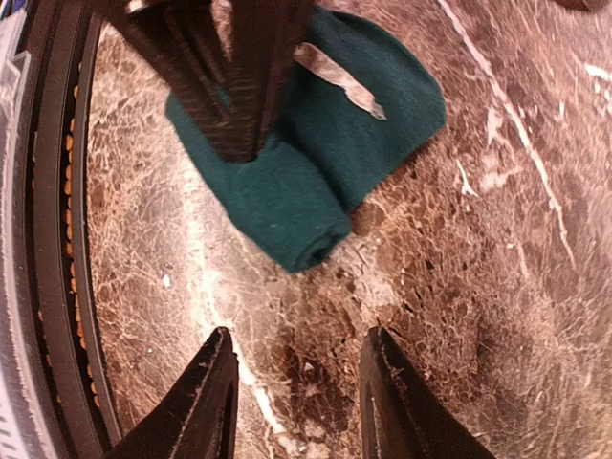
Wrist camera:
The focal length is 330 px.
Measured point to point, the surface at <480, 170> and the surface at <426, 280> are 5.7cm apart.
distance from the surface at <108, 429> to the surface at <78, 22> is roughly 24.2cm
The distance from the camera to the surface at <78, 22> is 14.9cm.
The surface at <362, 191> and the surface at <163, 160> are 8.9cm apart.
